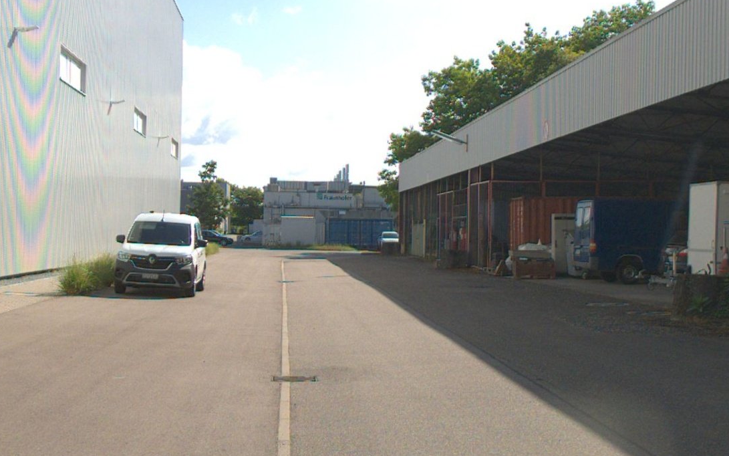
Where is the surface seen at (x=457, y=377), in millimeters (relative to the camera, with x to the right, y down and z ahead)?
(975, 1507, 11501)

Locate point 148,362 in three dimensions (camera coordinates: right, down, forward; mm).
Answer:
(-2539, 1508, 12525)

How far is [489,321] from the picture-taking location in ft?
60.5

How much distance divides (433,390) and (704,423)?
9.27 ft

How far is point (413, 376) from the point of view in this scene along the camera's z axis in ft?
38.7

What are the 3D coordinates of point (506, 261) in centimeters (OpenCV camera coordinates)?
(478, 108, 3683)

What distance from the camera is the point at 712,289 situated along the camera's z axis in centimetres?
1751

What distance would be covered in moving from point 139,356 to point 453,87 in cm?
6607

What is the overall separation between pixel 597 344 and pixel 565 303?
8296 millimetres

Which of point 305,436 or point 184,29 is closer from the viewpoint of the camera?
point 305,436

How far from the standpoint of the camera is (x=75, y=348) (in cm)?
1352

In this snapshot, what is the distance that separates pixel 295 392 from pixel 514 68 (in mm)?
68507

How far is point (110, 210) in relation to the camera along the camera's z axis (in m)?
41.5

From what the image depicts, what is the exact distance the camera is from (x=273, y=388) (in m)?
11.1

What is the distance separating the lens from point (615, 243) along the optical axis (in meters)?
30.5

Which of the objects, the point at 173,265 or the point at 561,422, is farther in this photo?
the point at 173,265

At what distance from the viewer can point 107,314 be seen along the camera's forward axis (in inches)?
733

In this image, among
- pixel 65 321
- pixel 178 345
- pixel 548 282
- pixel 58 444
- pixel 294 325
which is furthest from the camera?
pixel 548 282

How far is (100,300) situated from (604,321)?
10040 millimetres

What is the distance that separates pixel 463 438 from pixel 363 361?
16.9ft

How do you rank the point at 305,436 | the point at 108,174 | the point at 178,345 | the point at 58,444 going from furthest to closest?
1. the point at 108,174
2. the point at 178,345
3. the point at 305,436
4. the point at 58,444

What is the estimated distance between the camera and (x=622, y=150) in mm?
48800

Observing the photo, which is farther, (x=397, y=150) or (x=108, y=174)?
(x=397, y=150)
